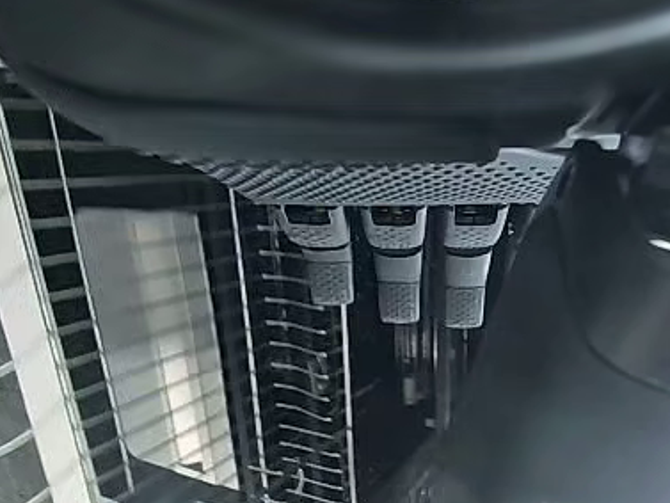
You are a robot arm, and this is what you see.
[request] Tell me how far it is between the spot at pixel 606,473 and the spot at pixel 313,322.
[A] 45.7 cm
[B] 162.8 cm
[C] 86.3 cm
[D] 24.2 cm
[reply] A
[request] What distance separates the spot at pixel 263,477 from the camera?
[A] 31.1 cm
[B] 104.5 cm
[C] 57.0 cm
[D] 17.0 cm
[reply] C
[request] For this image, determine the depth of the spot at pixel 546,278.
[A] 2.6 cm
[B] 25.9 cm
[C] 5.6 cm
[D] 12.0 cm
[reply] C
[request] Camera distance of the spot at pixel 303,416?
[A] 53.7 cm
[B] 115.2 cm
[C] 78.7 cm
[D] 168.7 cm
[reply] A
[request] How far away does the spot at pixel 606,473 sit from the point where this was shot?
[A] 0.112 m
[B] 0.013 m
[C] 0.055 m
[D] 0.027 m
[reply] C
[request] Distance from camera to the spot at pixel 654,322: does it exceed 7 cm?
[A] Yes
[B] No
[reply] B
